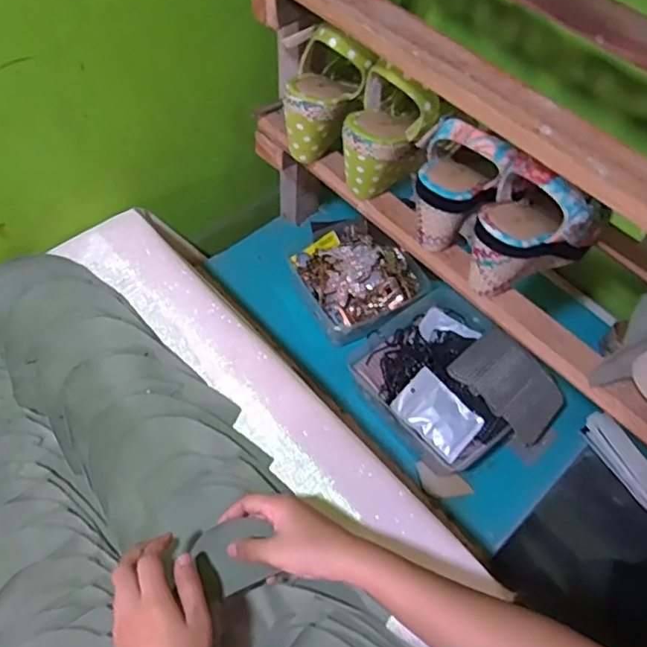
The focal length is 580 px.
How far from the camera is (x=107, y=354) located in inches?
25.26

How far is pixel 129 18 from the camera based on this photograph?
0.593 metres

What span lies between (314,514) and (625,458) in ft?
1.471

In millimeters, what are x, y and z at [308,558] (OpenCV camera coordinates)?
(-12, 184, 458)

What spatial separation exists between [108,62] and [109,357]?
1.022 feet

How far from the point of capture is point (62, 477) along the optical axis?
1.868 ft

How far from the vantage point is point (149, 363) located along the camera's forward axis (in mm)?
639

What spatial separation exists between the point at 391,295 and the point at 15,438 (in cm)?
48.0

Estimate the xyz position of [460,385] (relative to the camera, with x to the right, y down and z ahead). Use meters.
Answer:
(0.168, 0.076, 0.716)

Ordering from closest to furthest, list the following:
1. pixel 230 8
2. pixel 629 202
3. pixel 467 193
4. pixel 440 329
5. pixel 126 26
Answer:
pixel 629 202 → pixel 467 193 → pixel 126 26 → pixel 230 8 → pixel 440 329

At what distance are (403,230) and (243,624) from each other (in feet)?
1.348

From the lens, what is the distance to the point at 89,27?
0.566 meters

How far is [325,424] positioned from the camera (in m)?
0.613

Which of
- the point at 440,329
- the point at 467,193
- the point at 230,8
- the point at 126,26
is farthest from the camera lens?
the point at 440,329

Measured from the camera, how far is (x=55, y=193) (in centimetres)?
67.7

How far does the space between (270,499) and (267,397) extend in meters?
0.145

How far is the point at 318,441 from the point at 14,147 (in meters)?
0.436

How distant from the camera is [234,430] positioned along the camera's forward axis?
2.008 feet

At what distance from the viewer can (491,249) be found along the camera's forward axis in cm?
51.3

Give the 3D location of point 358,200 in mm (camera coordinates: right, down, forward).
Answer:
(39, -136, 643)

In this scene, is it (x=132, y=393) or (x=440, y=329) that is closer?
(x=132, y=393)

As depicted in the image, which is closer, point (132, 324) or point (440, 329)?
point (132, 324)

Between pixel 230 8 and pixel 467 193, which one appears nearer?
pixel 467 193
